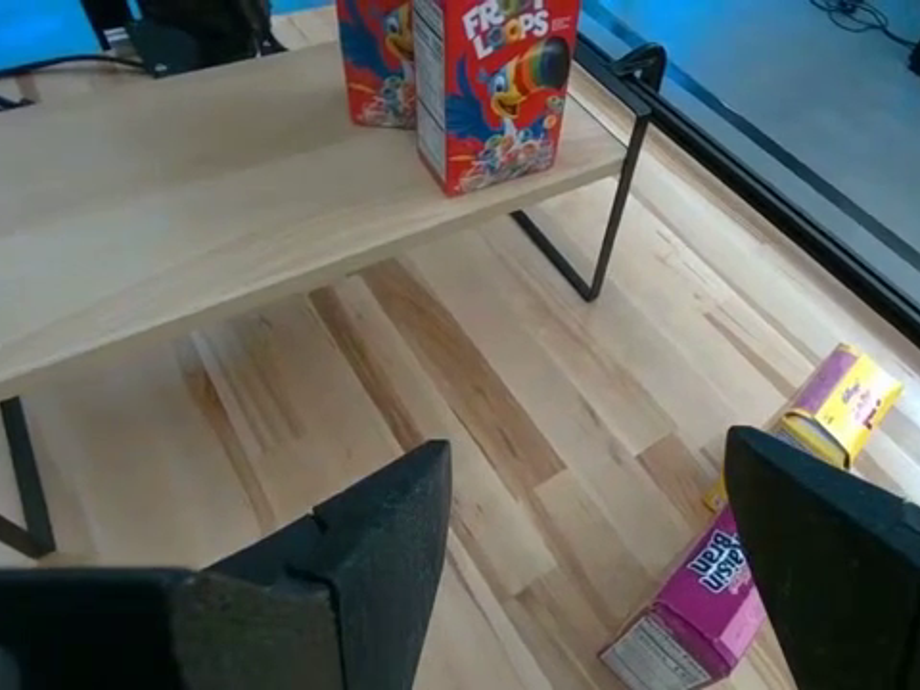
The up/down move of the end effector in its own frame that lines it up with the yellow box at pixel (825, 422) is 9 centimeters down.
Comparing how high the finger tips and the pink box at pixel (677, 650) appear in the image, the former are higher.
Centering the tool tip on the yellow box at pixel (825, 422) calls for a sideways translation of 14 centimeters to the right.
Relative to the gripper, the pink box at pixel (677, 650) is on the right.
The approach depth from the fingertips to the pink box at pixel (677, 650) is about 11 centimeters.
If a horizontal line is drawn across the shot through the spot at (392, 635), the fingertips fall above it.
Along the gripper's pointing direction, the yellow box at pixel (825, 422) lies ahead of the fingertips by 19 centimeters.
